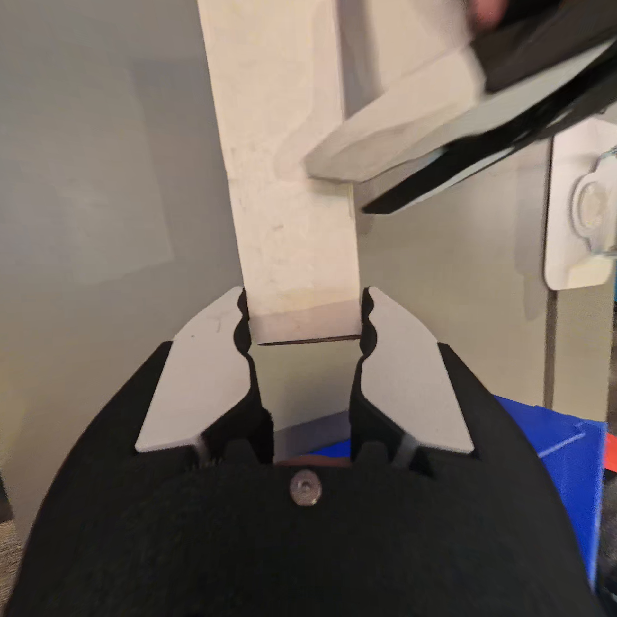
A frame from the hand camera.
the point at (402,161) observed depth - 9.4 centimeters
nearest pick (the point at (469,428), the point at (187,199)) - The point at (469,428)
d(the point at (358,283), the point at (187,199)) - 15.0 centimeters
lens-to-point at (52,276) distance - 16.7 centimeters
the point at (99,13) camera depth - 16.1 centimeters
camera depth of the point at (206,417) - 6.6 centimeters
